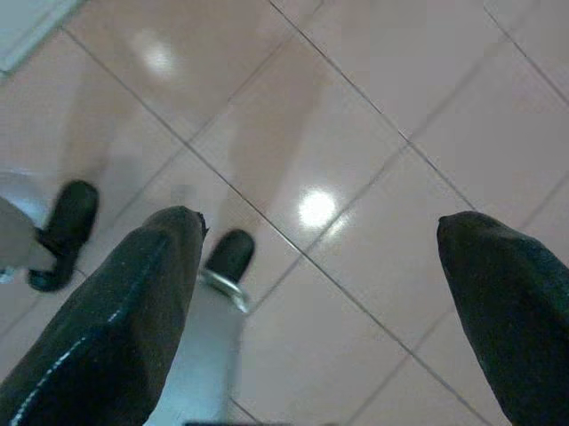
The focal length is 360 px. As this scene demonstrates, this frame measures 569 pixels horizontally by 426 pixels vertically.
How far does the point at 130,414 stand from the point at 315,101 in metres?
0.651

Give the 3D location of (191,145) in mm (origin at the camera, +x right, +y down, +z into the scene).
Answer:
(-166, -113, 646)

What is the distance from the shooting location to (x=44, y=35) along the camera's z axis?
618mm

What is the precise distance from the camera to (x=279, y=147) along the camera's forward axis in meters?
0.661

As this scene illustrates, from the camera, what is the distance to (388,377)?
2.229 ft

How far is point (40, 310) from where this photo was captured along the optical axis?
62.5cm

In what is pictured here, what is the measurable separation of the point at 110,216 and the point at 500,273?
26.03 inches

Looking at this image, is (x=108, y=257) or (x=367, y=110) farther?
(x=367, y=110)

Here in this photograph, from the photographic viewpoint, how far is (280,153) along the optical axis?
0.661 meters

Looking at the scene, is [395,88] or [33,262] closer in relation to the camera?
[33,262]

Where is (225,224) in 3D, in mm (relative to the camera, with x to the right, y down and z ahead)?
(-107, 29, 653)

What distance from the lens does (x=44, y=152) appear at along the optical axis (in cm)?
62.1

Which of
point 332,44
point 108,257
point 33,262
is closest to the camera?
point 108,257

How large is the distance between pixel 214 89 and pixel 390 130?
1.092ft

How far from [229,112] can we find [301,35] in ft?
0.637

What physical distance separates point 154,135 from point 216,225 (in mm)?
194

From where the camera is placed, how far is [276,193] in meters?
0.661

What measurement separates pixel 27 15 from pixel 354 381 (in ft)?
2.712

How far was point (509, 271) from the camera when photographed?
0.228 ft

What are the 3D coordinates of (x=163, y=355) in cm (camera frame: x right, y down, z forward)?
(-2.5, 3.0, 7.4)

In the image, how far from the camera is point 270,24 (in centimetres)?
65.9

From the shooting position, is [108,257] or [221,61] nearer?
[108,257]

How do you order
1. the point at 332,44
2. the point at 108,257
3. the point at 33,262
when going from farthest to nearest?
the point at 332,44 → the point at 33,262 → the point at 108,257
